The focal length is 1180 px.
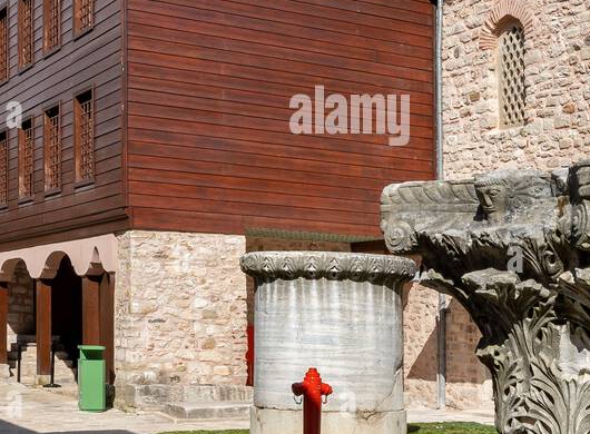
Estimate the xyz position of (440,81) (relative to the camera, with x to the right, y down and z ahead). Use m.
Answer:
(2.57, -2.39, 20.74)

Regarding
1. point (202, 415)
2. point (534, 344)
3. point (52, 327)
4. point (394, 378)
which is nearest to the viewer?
point (534, 344)

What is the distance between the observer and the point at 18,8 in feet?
78.0

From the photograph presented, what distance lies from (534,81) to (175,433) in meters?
7.75

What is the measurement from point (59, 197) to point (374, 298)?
1012 cm

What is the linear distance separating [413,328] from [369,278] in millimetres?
8290

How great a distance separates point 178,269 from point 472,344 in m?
4.95

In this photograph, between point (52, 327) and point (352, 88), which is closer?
point (352, 88)

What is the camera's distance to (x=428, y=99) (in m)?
20.8

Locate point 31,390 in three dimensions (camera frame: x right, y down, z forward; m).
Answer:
(-4.78, 3.14, 21.91)

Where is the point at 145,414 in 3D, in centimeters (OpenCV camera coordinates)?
(-218, 289, 1757)

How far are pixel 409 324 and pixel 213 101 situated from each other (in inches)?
208

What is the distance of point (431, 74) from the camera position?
20900mm

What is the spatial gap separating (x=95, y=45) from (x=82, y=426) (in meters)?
6.76

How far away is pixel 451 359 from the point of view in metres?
19.6

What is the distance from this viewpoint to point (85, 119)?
798 inches

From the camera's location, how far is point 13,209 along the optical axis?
77.3 feet

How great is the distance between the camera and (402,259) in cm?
1322

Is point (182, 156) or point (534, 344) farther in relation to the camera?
point (182, 156)

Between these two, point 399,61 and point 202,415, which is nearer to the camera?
point 202,415

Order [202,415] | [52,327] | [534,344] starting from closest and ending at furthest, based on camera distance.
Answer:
[534,344], [202,415], [52,327]

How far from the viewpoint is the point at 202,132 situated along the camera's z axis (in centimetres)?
1878

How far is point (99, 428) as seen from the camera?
50.9 ft
